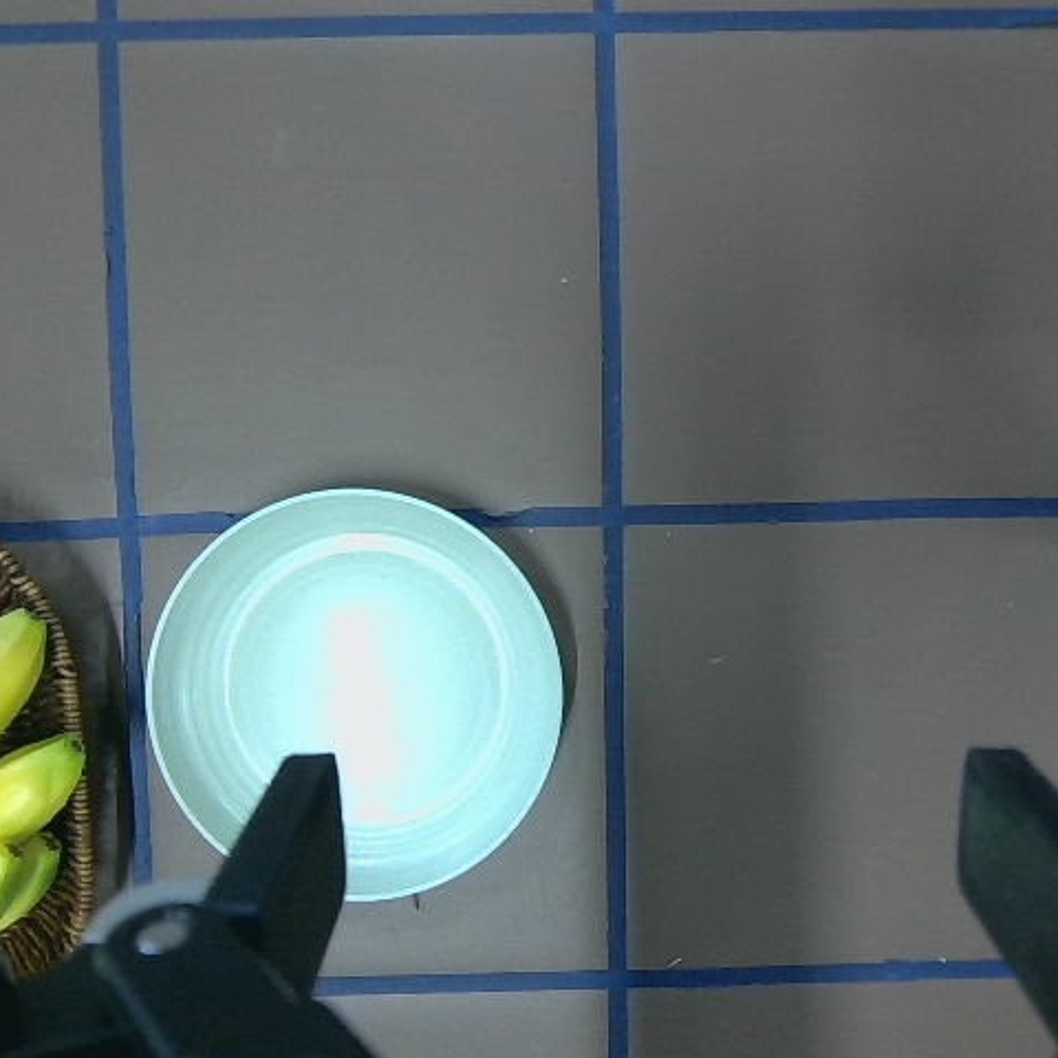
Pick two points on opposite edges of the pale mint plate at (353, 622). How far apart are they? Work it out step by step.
True size ≈ 19.7 cm
Opposite edges: (161, 616), (549, 760)
Size in the image = sqrt((549 - 161)^2 + (760 - 616)^2) = 414 px
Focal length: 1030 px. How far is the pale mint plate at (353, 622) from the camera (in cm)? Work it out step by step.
Distance = focal length * true size / size in the image = 1030 * 19.7 / 414 = 49.0 cm
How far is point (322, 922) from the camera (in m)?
0.14
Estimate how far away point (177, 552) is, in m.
0.51
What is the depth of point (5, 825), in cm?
45.1
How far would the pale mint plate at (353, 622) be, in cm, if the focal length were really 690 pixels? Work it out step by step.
Distance = focal length * true size / size in the image = 690 * 19.7 / 414 = 32.8 cm
